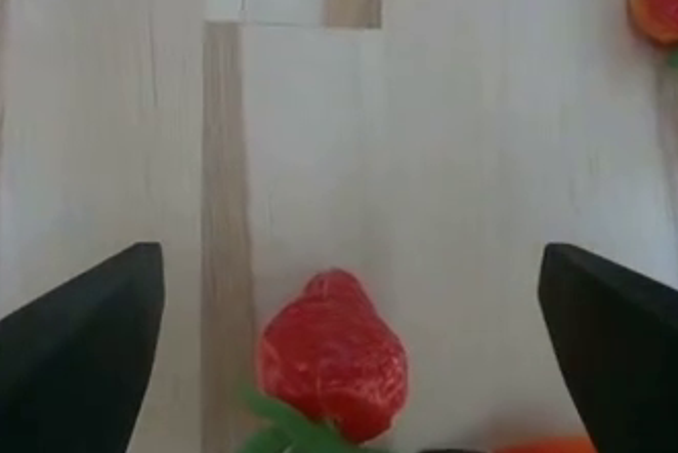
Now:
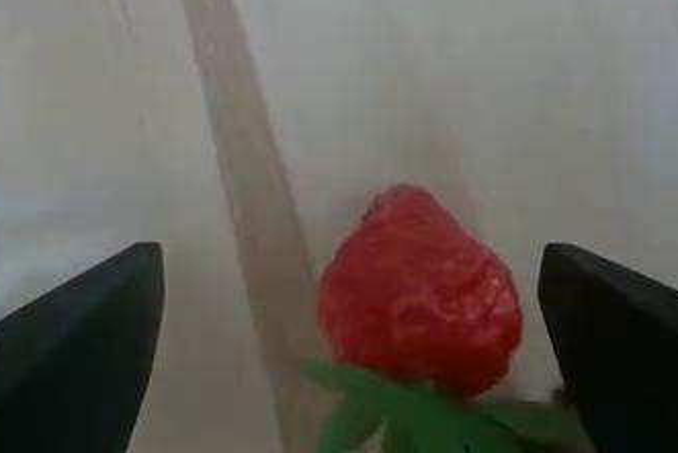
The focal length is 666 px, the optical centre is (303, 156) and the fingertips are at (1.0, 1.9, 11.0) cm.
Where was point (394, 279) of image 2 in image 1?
[321, 343]
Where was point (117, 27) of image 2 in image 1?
[146, 94]
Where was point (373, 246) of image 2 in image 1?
[310, 314]
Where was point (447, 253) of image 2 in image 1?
[364, 331]
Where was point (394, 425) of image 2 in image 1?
[297, 451]
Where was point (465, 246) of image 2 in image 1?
[378, 329]
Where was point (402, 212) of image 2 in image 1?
[336, 292]
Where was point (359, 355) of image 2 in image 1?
[283, 393]
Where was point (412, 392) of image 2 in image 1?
[317, 428]
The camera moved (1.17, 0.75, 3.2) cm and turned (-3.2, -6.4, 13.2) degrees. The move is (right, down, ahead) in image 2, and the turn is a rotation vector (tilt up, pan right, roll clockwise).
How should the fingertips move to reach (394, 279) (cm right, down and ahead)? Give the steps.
Match in image 1: (321, 343)
Lens distortion: small
Without the rotation = (321, 343) rotated by (3.2, 6.4, -13.2) degrees = (433, 288)
Parallax in x = 433 - 394 = 39 px
Pixels from centre = 433 - 303 = 130 px
Depth = (focal length · move right - pixels from centre · move ahead) / parallax = (666 · 1.17 - 130 · 3.2) / 39 = (779.22 - 416) / 39 = 363.22 / 39 = 9.3 cm
Right of the camera = (x - centre x) · depth / focal length = (394 - 303) · 9.3 / 666 = 1.3 cm
Down from the camera = (y - centre y) · depth / focal length = (279 - 156) · 9.3 / 666 = 1.7 cm
Offset = (right, down, depth) - fingertips = (1.3, 1.7, 9.3) - (1.0, 1.9, 11.0) = (0.3, -0.2, -1.7) cm
Between the fingers? yes
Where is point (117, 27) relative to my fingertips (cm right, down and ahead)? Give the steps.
Match in image 1: (146, 94)
Lens distortion: small
Without the rotation = (146, 94) rotated by (3.2, 6.4, -13.2) degrees = (208, 87)
Parallax in x = 208 - 117 = 91 px
Pixels from centre = 208 - 303 = -95 px
Depth = (focal length · move right - pixels from centre · move ahead) / parallax = (666 · 1.17 - (-95) · 3.2) / 91 = (779.22 - (-304)) / 91 = 1083.22 / 91 = 11.9 cm
Right of the camera = (x - centre x) · depth / focal length = (117 - 303) · 11.9 / 666 = -3.3 cm
Down from the camera = (y - centre y) · depth / focal length = (27 - 156) · 11.9 / 666 = -2.3 cm
Offset = (right, down, depth) - fingertips = (-3.3, -2.3, 11.9) - (1.0, 1.9, 11.0) = (-4.3, -4.2, 0.9) cm
Between the fingers? no
